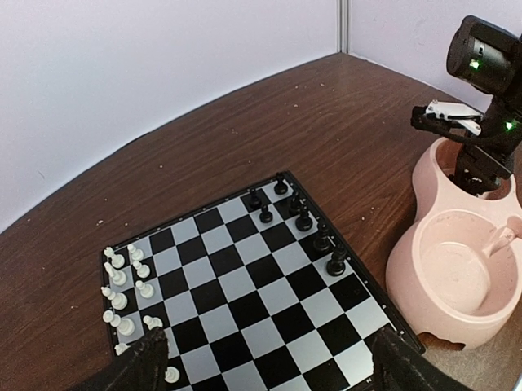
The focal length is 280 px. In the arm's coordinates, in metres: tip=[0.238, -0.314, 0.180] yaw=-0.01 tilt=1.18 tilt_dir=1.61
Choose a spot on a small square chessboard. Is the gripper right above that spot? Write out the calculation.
Small square chessboard: at (245, 297)
Going straight down, the gripper lands at: (288, 383)
Gap right in the image ≈ -0.040 m
Gap up in the image ≈ 0.085 m
Image right, in the arm's axes = (cos(yaw), sin(yaw)) = (cos(-0.01), sin(-0.01)) = (1.000, -0.010)
Image up, in the arm's axes = (-sin(yaw), cos(yaw)) = (0.010, 1.000)
Move = gap right × image right + gap up × image up = -0.040 × (1.000, -0.010) + 0.085 × (0.010, 1.000) = (-0.039, 0.085) m
New position = tip + move = (0.238, -0.314) + (-0.039, 0.085) = (0.199, -0.229) m
Distance to move = √((-0.039)² + 0.085²) = 0.094 m
Lined up (within 0.02 m)? 0.094 ≥ 0.02, so no
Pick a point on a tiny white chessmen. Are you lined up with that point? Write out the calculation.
Tiny white chessmen: at (120, 300)
Going straight down, the gripper lands at: (288, 383)
Gap right in the image ≈ -0.180 m
Gap up in the image ≈ 0.071 m
Image right, in the arm's axes = (cos(yaw), sin(yaw)) = (cos(-0.01), sin(-0.01)) = (1.000, -0.010)
Image up, in the arm's axes = (-sin(yaw), cos(yaw)) = (0.010, 1.000)
Move = gap right × image right + gap up × image up = -0.180 × (1.000, -0.010) + 0.071 × (0.010, 1.000) = (-0.179, 0.073) m
New position = tip + move = (0.238, -0.314) + (-0.179, 0.073) = (0.059, -0.241) m
Distance to move = √((-0.179)² + 0.073²) = 0.193 m
Lined up (within 0.02 m)? 0.193 ≥ 0.02, so no
